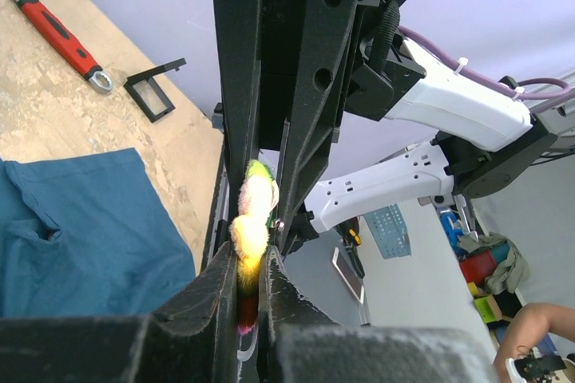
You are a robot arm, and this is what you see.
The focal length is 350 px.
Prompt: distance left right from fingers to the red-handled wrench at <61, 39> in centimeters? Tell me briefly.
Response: My estimate is 25.8 cm to the left.

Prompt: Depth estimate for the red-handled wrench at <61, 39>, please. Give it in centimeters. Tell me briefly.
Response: Looks like 43.5 cm.

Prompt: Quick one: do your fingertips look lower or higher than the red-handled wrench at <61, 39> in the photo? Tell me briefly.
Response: In the photo, the fingertips appear lower than the red-handled wrench at <61, 39>.

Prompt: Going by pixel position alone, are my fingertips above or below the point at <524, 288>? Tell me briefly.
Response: In the camera image, the fingertips are above the point at <524, 288>.

